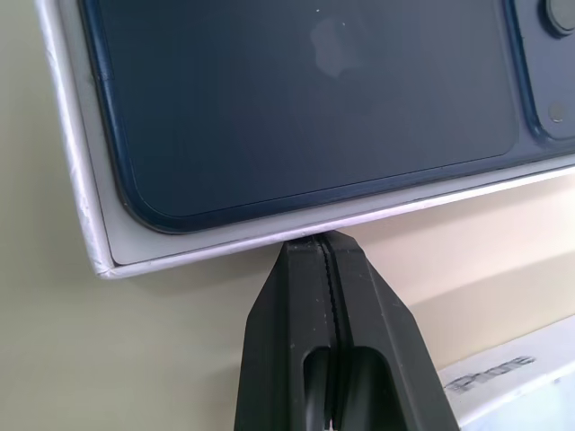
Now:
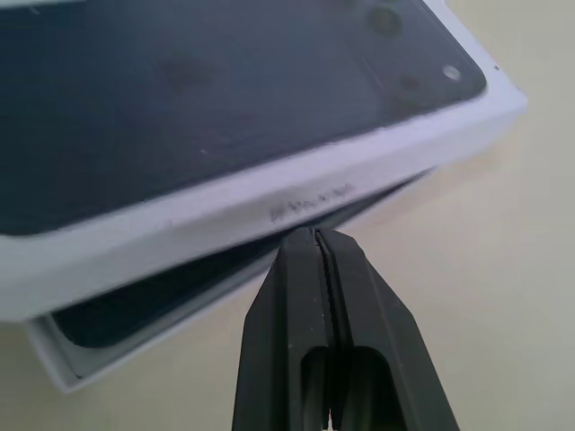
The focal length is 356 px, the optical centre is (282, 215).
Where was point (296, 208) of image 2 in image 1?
moved
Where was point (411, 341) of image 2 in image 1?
on the gripper
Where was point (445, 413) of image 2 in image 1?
on the gripper
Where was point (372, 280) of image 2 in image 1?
on the gripper
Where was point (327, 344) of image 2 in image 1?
on the gripper
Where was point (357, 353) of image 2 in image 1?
on the gripper
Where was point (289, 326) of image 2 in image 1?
on the gripper
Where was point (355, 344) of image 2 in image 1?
on the gripper
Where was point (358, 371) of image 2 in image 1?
on the gripper
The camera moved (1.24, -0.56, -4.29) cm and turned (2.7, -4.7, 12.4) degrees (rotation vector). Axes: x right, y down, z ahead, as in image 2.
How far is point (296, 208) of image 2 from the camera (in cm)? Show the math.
In image 1: it moved, so can't triangulate
Depth by eye ≈ 11.5 cm
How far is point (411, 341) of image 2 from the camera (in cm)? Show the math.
In image 1: it moves with the camera, so can't triangulate
Depth by eye ≈ 6.2 cm
